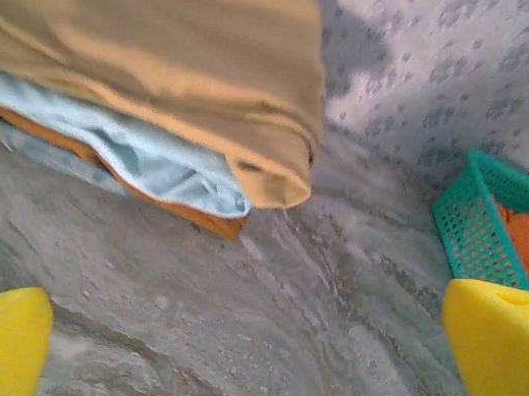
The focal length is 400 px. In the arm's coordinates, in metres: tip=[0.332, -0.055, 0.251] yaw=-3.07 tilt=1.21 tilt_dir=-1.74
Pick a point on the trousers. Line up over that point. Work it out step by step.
Trousers: pixel (131, 45)
Where the gripper would land: below the picture
Gap right in the picture: about -0.027 m
Gap up in the picture: about 0.221 m
Picture right, in the arm's axes = (cos(yaw), sin(yaw)) = (cos(-3.07), sin(-3.07)) = (-0.997, -0.072)
Picture up, in the arm's axes = (-sin(yaw), cos(yaw)) = (0.072, -0.997)
Move = gap right * picture right + gap up * picture up = -0.027 * (-0.997, -0.072) + 0.221 * (0.072, -0.997) = (0.043, -0.218) m
Goal = tip + move = (0.332, -0.055) + (0.043, -0.218) = (0.375, -0.273) m
Length of the move = sqrt(0.043^2 + (-0.218)^2) = 0.222 m
Lined up before the move (within 0.02 m)? 0.222 >= 0.02, so no
